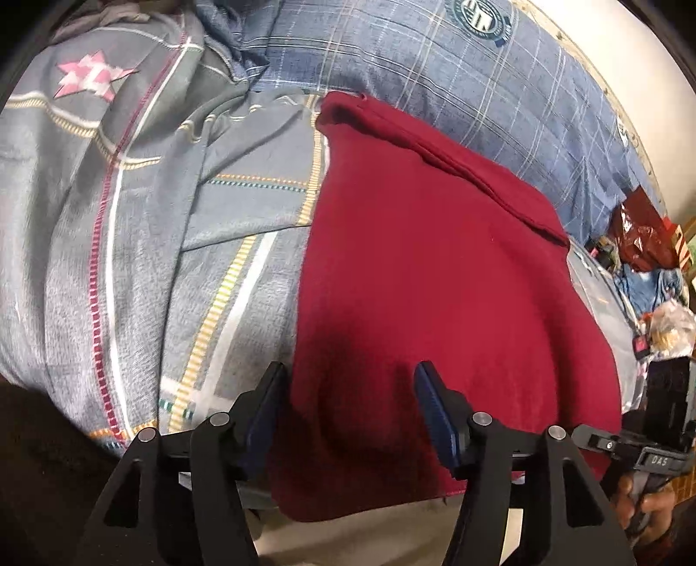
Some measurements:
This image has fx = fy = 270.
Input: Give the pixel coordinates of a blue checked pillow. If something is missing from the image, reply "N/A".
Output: [440, 83]
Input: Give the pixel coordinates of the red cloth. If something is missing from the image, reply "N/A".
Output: [435, 279]
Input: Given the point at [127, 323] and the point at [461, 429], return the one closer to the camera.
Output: point at [461, 429]
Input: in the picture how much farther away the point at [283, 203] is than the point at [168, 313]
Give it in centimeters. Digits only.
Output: 7.0
